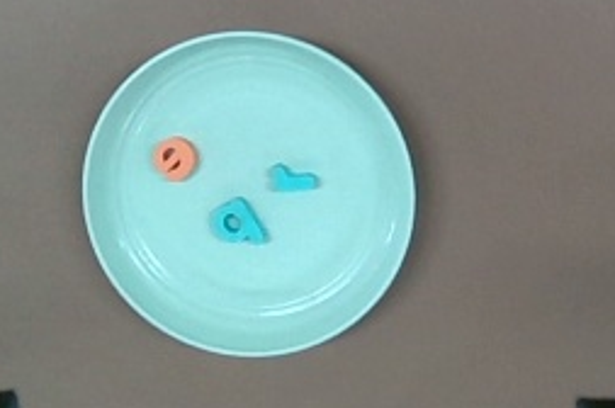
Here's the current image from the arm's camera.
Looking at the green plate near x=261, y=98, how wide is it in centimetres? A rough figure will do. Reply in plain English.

The green plate near x=261, y=98 is approximately 20 cm in width.

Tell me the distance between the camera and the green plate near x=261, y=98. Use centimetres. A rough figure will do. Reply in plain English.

The depth of the green plate near x=261, y=98 is 57 cm.

